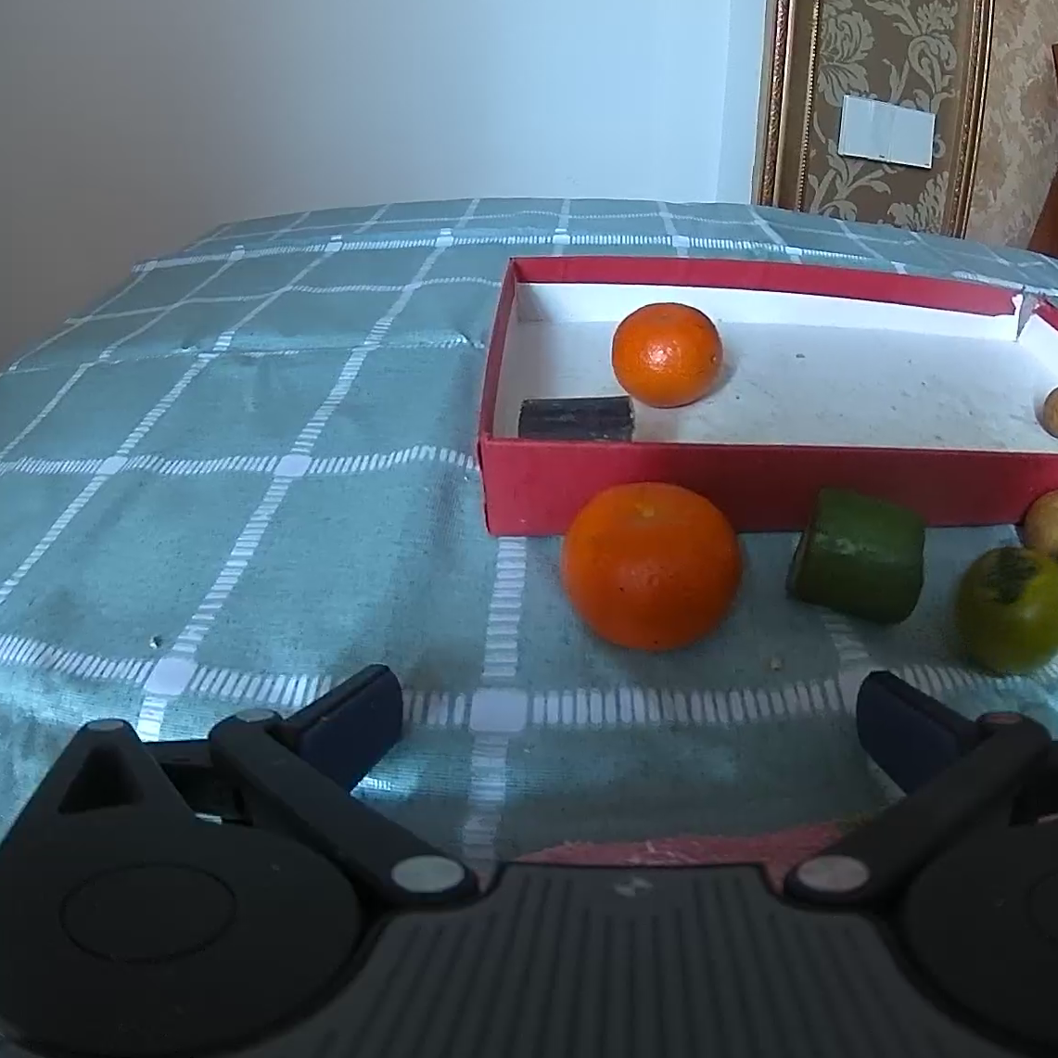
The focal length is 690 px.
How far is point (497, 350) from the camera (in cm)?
24.9
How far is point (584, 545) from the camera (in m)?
0.16
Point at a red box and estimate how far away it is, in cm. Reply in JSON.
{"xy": [836, 473], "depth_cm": 19.5}
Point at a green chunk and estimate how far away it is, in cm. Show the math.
Pixel: (855, 553)
Endpoints: (845, 614), (881, 499)
Size in pixels = √((881 - 845)² + (614 - 499)²) = 121 px
Actual size ≈ 3.2 cm
Depth = focal length · actual size / size in pixels = 690 · 3.2 / 121 = 18.2 cm
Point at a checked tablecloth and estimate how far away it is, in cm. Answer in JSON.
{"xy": [187, 441], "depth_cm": 24.1}
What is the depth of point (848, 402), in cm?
28.7
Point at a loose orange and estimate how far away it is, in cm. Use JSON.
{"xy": [650, 566], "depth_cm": 15.6}
